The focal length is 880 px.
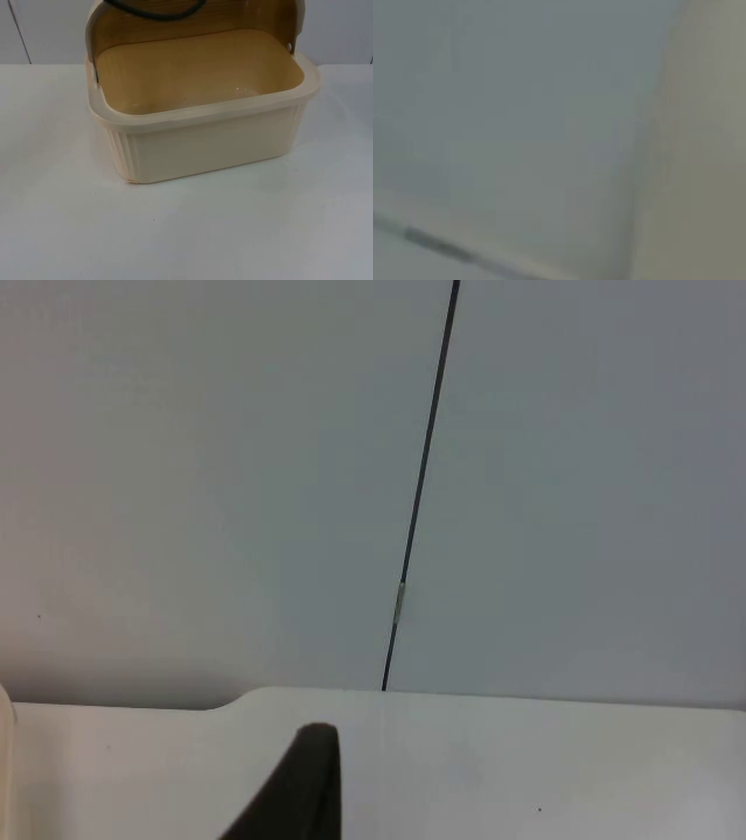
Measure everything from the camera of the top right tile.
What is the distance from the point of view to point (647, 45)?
49.8 centimetres

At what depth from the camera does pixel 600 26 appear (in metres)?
0.46

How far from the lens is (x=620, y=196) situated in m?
0.50

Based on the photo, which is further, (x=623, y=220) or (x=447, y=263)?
(x=623, y=220)

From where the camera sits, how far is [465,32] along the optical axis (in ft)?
1.30

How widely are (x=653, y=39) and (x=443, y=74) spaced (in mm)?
155

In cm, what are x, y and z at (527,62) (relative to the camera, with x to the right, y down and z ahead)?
(-1.6, -3.7, 42.8)

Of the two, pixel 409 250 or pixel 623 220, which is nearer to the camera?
pixel 409 250

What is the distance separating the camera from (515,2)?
0.42m

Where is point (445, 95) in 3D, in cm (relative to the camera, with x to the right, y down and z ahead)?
(-5.1, -2.0, 39.3)

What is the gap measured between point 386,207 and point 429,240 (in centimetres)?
3.2

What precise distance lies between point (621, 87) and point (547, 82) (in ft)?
0.20

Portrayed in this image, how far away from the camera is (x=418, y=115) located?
38.2 cm

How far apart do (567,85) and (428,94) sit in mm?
92

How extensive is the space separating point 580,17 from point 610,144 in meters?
0.08

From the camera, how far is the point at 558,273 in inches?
18.69

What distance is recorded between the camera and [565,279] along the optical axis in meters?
0.48

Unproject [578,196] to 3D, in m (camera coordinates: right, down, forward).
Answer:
(0.011, 0.030, 0.476)

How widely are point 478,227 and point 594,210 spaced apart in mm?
88

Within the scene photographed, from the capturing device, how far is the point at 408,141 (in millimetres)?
380
